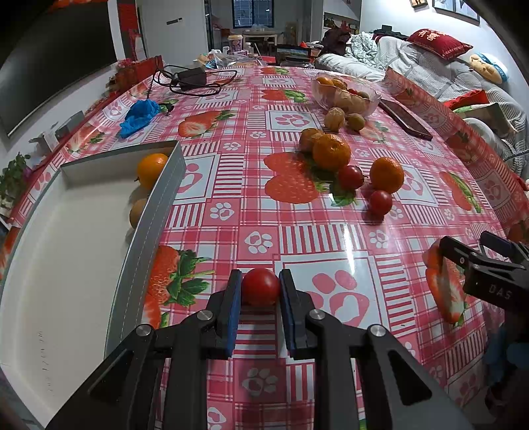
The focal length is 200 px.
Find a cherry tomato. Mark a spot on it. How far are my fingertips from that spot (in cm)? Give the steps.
Where the fingertips would meet: pixel (259, 278), depth ≈ 13.1 cm
Cherry tomato: pixel (260, 286), depth ≈ 10.3 cm
Forward = object depth - fingertip depth = 10.3 - 13.1 = -2.8 cm
Right of the fingertips ≈ 0.1 cm
Down from the fingertips ≈ -0.3 cm
Distance = sqrt(forward^2 + right^2 + down^2) = sqrt((-2.8)^2 + 0.1^2 + (-0.3)^2) = 2.8 cm
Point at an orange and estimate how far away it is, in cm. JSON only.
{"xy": [151, 168], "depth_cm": 15.3}
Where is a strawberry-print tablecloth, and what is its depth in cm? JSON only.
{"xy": [331, 237], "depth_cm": 14.4}
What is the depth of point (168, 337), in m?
0.065
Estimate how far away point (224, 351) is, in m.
0.062
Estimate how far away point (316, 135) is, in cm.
18.2
